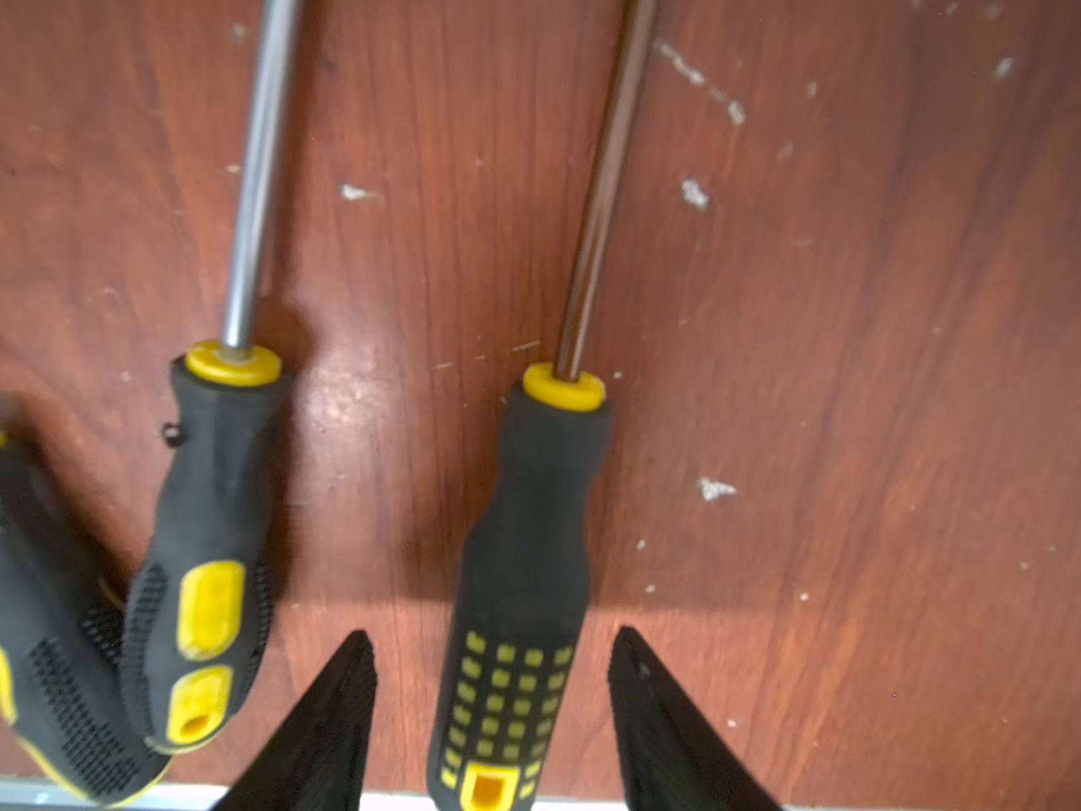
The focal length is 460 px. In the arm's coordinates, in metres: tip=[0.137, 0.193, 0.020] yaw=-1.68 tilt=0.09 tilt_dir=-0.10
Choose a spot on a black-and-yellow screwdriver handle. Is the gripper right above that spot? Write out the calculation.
Black-and-yellow screwdriver handle: at (47, 618)
Spot straight below the gripper: (504, 660)
Gap right in the picture ≈ -0.093 m
Gap up in the picture ≈ 0.008 m
Picture right, in the arm's axes = (cos(yaw), sin(yaw)) = (cos(-1.68), sin(-1.68)) = (-0.109, -0.994)
Picture up, in the arm's axes = (-sin(yaw), cos(yaw)) = (0.994, -0.109)
Move = gap right * picture right + gap up * picture up = -0.093 * (-0.109, -0.994) + 0.008 * (0.994, -0.109) = (0.018, 0.092) m
Target = tip + move = (0.137, 0.193) + (0.018, 0.092) = (0.155, 0.285) m
Distance to move = sqrt(0.018^2 + 0.092^2) = 0.094 m
Lined up (within 0.02 m)? 0.094 >= 0.02, so no
